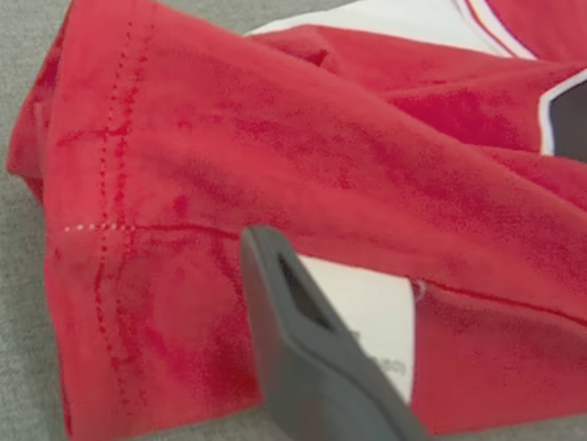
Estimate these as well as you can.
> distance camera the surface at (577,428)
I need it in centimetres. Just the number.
20.2
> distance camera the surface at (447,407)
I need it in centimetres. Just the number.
16.3
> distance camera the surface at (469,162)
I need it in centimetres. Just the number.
15.7
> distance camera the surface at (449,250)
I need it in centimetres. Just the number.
15.4
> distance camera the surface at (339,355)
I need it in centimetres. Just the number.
8.6
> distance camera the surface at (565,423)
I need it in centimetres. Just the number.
20.1
